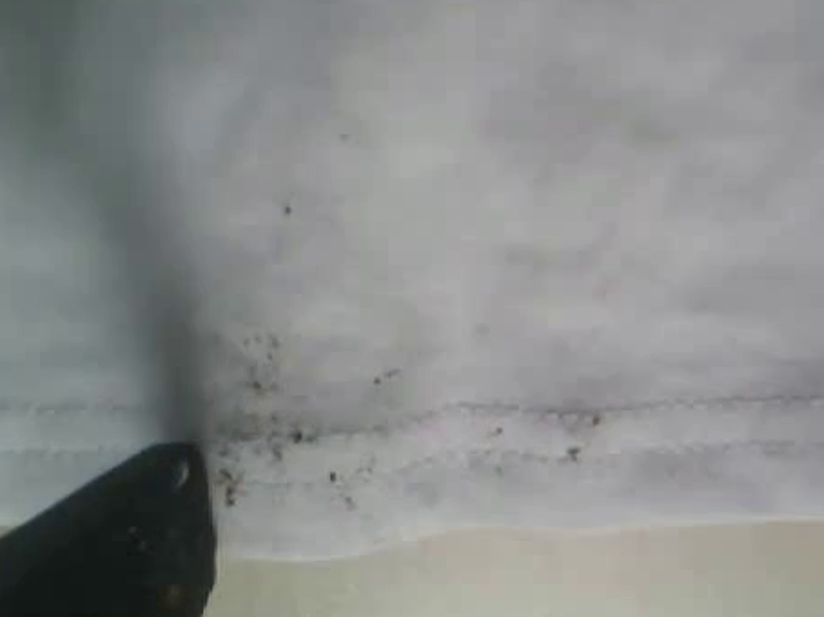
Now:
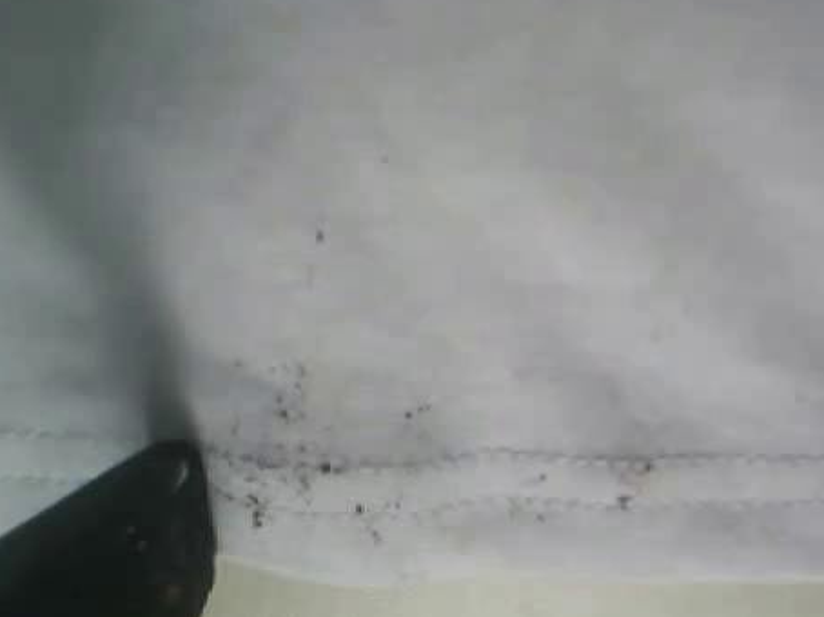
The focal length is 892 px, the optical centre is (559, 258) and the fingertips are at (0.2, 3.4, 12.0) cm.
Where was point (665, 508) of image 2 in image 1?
[612, 458]
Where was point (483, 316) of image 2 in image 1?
[445, 281]
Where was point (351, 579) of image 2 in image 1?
[324, 550]
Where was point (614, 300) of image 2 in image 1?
[574, 260]
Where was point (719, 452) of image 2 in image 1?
[663, 400]
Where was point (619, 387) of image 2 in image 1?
[576, 341]
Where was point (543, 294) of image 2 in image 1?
[503, 257]
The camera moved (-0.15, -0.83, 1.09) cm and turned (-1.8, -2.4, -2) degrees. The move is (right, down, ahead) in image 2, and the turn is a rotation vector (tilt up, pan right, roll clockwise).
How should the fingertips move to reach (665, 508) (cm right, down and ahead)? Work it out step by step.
In image 1: (612, 458)
Lens distortion: small
Corrected for the turn = (612, 458) rotated by (1.8, 2.4, 2) degrees = (643, 432)
Disparity in y = 432 − 508 = -76 px
Pixels from centre = 432 − 258 = 174 px
Depth = (focal length × move down − pixels from centre × move ahead) ÷ disparity = (892 × (-0.83) − 174 × 1.09) ÷ (-76) = (-740.36 − 189.66) ÷ (-76) = -930.02 ÷ (-76) = 12.2 cm
Right of the camera = (x − centre x) × depth ÷ focal length = (665 − 559) × 12.2 ÷ 892 = 1.4 cm
Down from the camera = (y − centre y) × depth ÷ focal length = (508 − 258) × 12.2 ÷ 892 = 3.4 cm
From the fingertips = (right, down, depth) − fingertips = (1.4, 3.4, 12.2) − (0.2, 3.4, 12.0) = (1.2, 0.0, 0.2) cm
Is that point where the fingertips would close? yes
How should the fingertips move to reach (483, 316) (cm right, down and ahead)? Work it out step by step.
In image 1: (445, 281)
Lens distortion: small
Corrected for the turn = (445, 281) rotated by (1.8, 2.4, 2) degrees = (483, 250)
Disparity in y = 250 − 316 = -66 px
Pixels from centre = 250 − 258 = -8 px
Depth = (focal length × move down − pixels from centre × move ahead) ÷ disparity = (892 × (-0.83) − (-8) × 1.09) ÷ (-66) = (-740.36 − (-8.72)) ÷ (-66) = -731.64 ÷ (-66) = 11.1 cm
Right of the camera = (x − centre x) × depth ÷ focal length = (483 − 559) × 11.1 ÷ 892 = -0.9 cm
Down from the camera = (y − centre y) × depth ÷ focal length = (316 − 258) × 11.1 ÷ 892 = 0.7 cm
From the fingertips = (right, down, depth) − fingertips = (-0.9, 0.7, 11.1) − (0.2, 3.4, 12.0) = (-1.1, -2.7, -0.9) cm
Is that point where the fingertips would close? no
